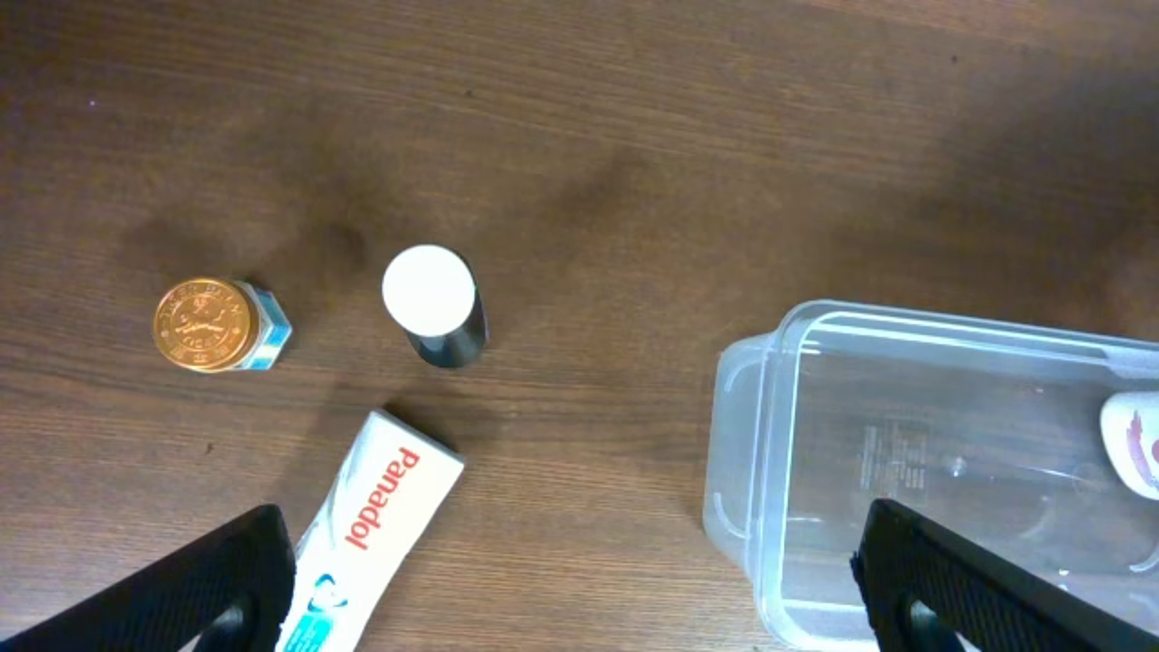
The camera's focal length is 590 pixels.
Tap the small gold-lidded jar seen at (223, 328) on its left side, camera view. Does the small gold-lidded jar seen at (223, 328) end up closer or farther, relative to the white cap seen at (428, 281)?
closer
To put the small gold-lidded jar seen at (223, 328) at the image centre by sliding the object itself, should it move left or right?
right
